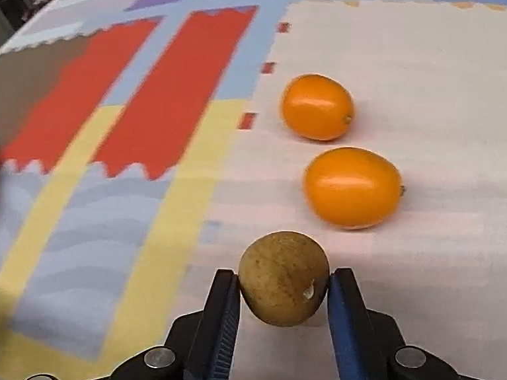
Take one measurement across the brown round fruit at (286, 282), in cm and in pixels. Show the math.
True span ~ 2.8 cm
Edges: (270, 233), (300, 323)
Span in pixels = sqrt((300 - 270)**2 + (323 - 233)**2) = 95 px
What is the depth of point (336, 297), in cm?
10.1
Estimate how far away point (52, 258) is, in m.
0.176
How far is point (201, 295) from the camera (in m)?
0.153
